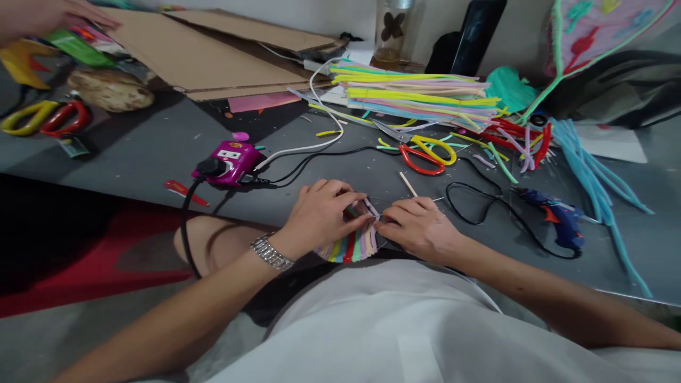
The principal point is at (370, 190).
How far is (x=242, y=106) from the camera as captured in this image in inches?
14.49

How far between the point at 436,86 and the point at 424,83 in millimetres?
26

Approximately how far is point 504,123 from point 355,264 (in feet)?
1.647

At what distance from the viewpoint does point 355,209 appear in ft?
0.948

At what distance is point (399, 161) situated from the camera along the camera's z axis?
0.337 meters

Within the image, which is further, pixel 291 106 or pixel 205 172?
pixel 291 106

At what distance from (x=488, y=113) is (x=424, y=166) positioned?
0.635 feet

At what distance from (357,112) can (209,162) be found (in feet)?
0.996

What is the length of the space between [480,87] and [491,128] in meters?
0.116

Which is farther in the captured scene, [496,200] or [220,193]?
[496,200]

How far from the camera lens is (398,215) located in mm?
233

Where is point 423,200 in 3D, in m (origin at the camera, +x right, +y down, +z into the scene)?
(0.074, 0.018, 0.242)

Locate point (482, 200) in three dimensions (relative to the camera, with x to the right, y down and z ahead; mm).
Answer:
(205, 23, 317)

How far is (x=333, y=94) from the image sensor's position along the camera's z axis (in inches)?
15.30

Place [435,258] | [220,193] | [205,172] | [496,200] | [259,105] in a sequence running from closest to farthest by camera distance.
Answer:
[435,258]
[205,172]
[220,193]
[496,200]
[259,105]

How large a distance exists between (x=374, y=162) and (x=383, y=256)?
0.775ft

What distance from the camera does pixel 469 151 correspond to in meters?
0.368

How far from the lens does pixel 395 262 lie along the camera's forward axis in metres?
0.299

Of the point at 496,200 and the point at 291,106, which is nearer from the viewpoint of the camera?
the point at 496,200

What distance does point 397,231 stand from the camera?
0.222 meters

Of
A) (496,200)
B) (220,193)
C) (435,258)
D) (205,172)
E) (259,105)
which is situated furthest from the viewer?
(259,105)

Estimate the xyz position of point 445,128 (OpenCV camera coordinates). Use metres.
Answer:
(0.167, -0.183, 0.387)

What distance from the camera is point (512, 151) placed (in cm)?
38.1
